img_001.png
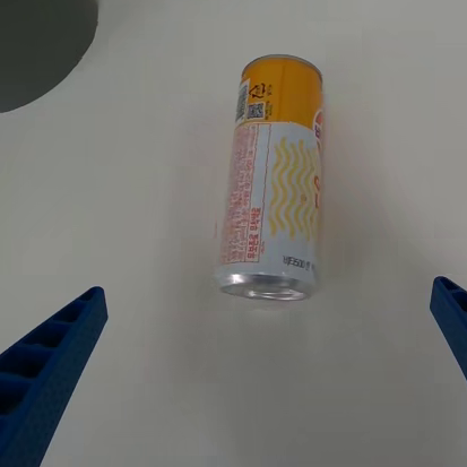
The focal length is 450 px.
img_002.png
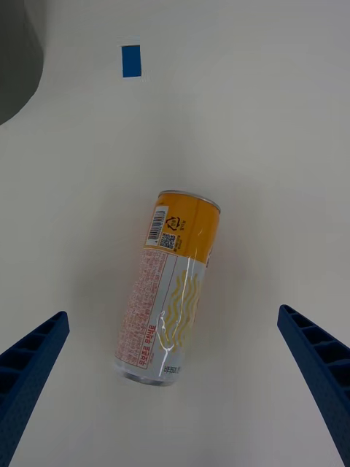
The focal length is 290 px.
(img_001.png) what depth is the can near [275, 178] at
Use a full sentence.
The depth of the can near [275, 178] is 22.9 cm.
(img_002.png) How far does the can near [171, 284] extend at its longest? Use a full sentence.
Taking its longest dimension, the can near [171, 284] measures about 13.1 cm.
